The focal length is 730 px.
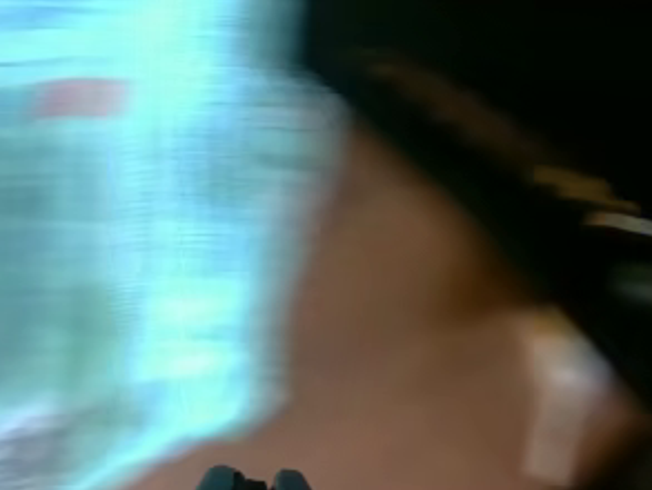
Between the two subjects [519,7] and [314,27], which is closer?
[519,7]

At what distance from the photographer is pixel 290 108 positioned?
0.13m

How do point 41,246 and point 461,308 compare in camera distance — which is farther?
point 461,308

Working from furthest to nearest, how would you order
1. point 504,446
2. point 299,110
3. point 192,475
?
point 504,446 → point 192,475 → point 299,110

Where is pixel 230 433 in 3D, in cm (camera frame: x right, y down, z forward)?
(-2.2, 4.3, 16.5)

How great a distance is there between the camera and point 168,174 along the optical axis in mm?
113

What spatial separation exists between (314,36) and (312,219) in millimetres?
50

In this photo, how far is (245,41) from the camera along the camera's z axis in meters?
0.11

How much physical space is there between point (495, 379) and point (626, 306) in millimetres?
169

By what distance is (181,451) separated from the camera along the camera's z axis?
0.15m

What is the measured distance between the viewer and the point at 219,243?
0.13 m

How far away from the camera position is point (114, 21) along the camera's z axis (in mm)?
94

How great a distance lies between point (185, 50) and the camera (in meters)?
0.10

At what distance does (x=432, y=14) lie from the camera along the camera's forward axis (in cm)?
9.0

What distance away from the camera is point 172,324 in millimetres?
128

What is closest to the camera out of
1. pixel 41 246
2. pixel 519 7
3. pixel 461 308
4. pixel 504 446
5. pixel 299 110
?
pixel 519 7

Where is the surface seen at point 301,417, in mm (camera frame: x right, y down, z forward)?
(-7, 44, 185)

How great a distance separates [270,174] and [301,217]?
1.7 centimetres

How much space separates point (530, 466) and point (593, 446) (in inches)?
3.06

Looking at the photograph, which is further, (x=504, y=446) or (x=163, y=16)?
(x=504, y=446)

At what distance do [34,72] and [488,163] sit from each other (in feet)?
0.20

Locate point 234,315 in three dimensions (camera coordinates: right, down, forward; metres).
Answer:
(-0.018, 0.014, 0.141)

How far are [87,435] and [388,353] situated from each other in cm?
9.5
